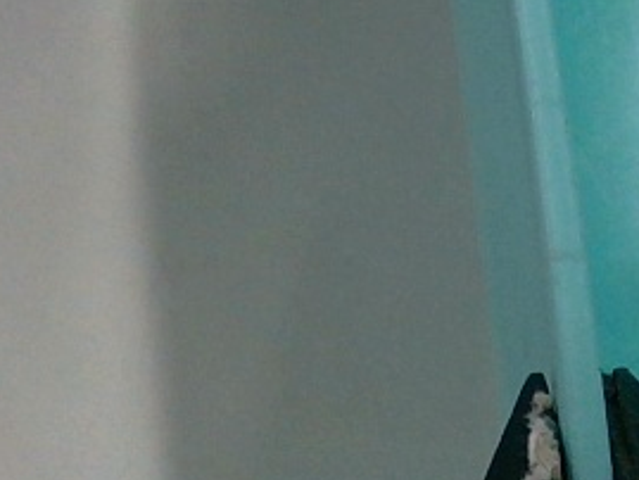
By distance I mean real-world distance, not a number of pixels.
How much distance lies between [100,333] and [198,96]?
0.066 m

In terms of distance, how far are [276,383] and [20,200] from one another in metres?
0.080

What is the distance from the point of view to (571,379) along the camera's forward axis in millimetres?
84

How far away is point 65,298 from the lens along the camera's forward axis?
0.253 meters

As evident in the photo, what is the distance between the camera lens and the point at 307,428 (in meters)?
0.242

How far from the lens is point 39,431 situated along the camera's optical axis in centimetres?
24.6

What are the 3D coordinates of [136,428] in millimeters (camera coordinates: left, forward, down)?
(43, 244, 45)

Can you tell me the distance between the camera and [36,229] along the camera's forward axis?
25.7 cm

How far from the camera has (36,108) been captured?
26.7 cm

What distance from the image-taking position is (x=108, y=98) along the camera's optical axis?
0.268 m

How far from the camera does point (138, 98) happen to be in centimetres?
26.7

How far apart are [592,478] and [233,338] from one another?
0.172m

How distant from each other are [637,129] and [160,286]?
12.4 centimetres

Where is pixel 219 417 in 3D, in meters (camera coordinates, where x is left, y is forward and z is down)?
(0.023, 0.243, 0.043)

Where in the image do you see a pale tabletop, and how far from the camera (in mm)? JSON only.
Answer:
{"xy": [1, 198], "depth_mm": 259}
